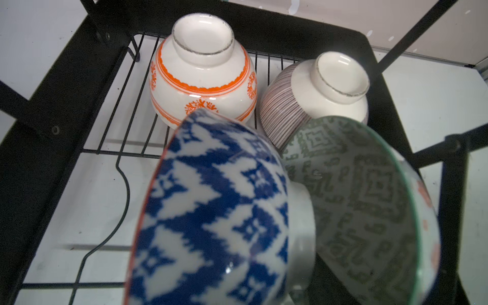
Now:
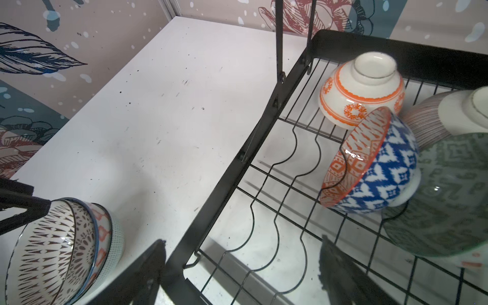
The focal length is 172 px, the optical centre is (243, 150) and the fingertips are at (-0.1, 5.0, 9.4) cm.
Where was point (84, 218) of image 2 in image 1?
out of view
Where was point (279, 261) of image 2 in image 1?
out of view
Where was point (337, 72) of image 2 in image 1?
[159, 51]
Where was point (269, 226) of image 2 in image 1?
out of view
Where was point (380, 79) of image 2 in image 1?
[217, 56]
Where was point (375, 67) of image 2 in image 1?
[206, 38]
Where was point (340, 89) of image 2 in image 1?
[169, 79]
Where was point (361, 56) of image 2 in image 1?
[182, 22]
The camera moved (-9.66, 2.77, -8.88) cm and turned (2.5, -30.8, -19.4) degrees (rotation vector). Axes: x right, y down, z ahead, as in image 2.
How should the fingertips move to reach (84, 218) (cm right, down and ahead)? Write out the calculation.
Match in image 1: out of view, so can't triangulate
Depth ≈ 19.7 cm
Right of the camera ≈ -18.4 cm
Down from the camera ≈ 7.3 cm
Offset = (right, down, depth) - fingertips = (-18.4, 7.3, 19.7) - (-0.1, 5.0, 9.4) = (-18.3, 2.3, 10.3) cm
Between the fingers? no
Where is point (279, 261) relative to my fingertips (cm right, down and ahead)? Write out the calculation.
Match in image 1: out of view, so can't triangulate
Depth ≈ 21.8 cm
Right of the camera ≈ 4.7 cm
Down from the camera ≈ 13.3 cm
Offset = (right, down, depth) - fingertips = (4.7, 13.3, 21.8) - (-0.1, 5.0, 9.4) = (4.8, 8.3, 12.4) cm
Between the fingers? no
